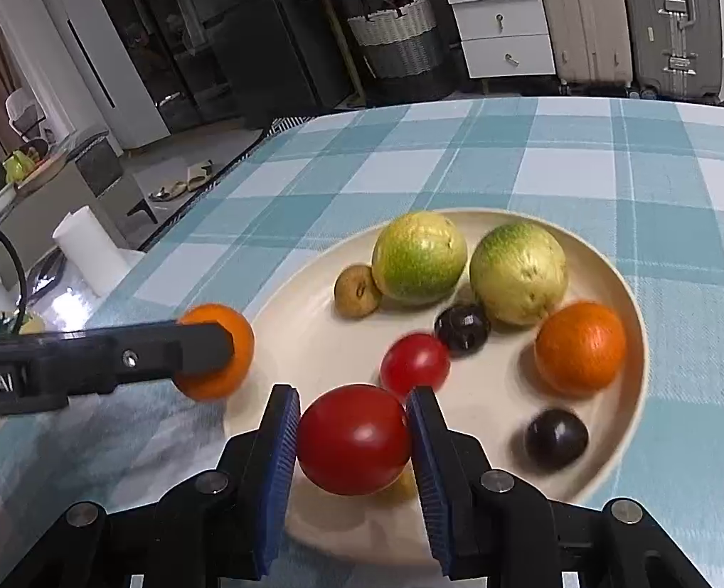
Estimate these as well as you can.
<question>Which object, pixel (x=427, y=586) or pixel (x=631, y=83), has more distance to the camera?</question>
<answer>Pixel (x=631, y=83)</answer>
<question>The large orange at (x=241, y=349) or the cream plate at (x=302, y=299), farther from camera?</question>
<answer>The cream plate</answer>
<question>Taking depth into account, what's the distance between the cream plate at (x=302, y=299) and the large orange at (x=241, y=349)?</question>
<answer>Around 3.5 inches</answer>
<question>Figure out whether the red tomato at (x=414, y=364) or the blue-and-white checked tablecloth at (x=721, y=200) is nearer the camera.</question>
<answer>The red tomato</answer>
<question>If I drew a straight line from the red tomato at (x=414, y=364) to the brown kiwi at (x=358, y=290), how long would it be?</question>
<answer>Around 2.6 inches</answer>
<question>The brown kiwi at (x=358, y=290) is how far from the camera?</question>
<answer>Around 9.2 inches</answer>
